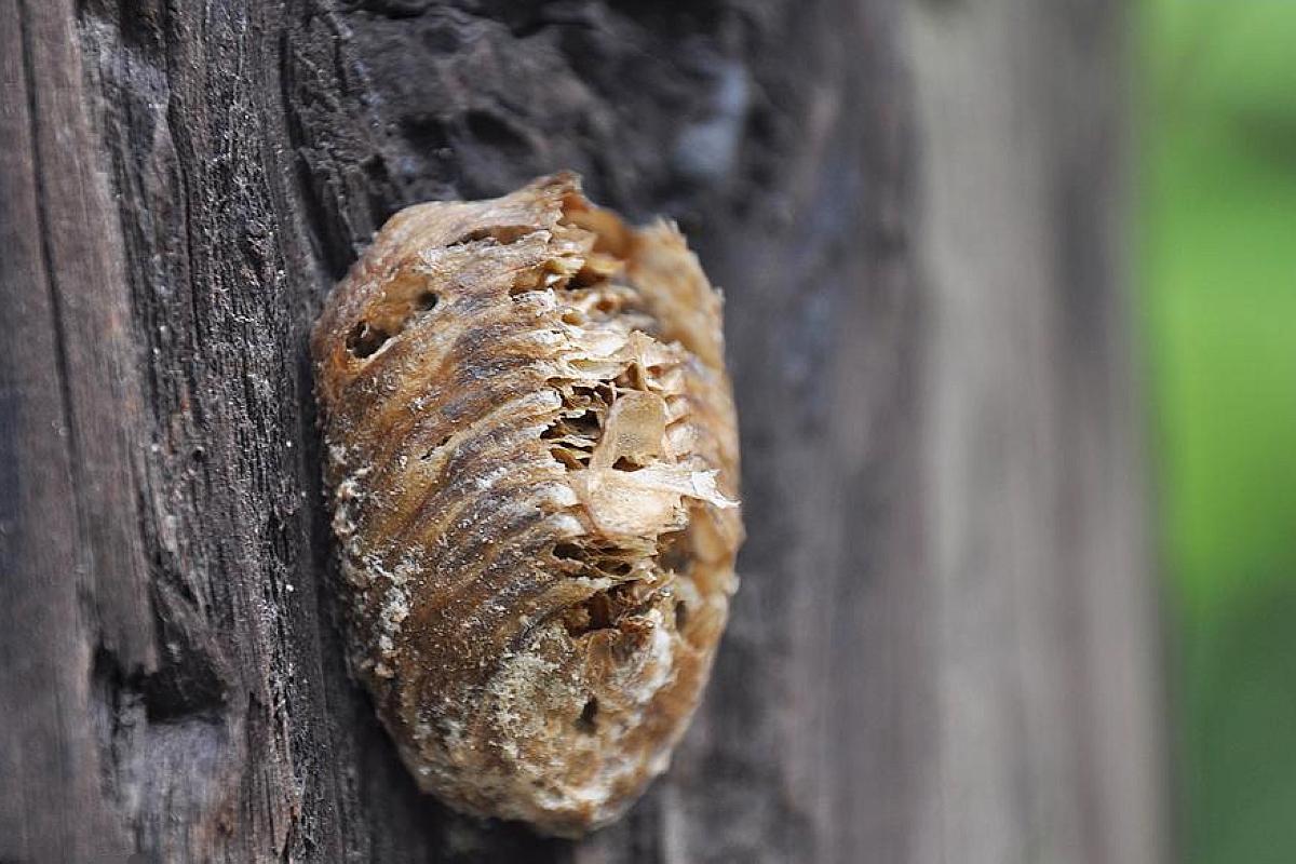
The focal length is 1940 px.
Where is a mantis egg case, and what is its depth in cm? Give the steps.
Location: (529, 495)
Endpoints: (513, 194), (550, 832)
Apparent size = sqrt((550 - 513)^2 + (832 - 194)^2) = 639 px
Actual size: about 2.4 cm
Depth = focal length * actual size / apparent size = 1940 * 2.4 / 639 = 7.3 cm
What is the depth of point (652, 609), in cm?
7.3
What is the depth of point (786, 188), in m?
0.09
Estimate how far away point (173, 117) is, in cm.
6.9
